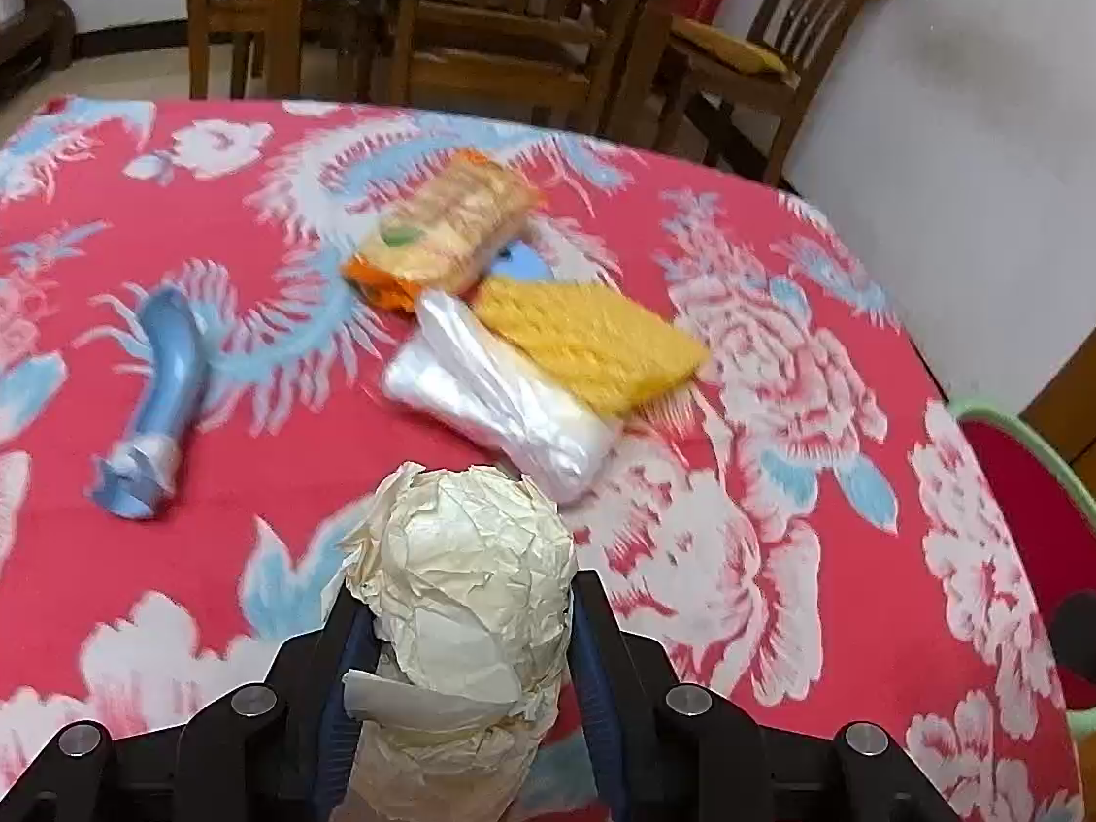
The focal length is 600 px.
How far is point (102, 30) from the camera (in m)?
1.694
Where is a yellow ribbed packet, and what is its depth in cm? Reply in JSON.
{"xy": [589, 346], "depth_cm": 17.5}
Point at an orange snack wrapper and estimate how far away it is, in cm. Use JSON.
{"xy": [448, 225], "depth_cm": 22.1}
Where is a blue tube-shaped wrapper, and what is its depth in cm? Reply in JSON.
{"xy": [157, 414], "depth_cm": 16.1}
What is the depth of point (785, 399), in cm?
23.1
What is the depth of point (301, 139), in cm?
29.9
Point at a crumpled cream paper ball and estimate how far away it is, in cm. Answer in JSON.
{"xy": [463, 604], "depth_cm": 9.4}
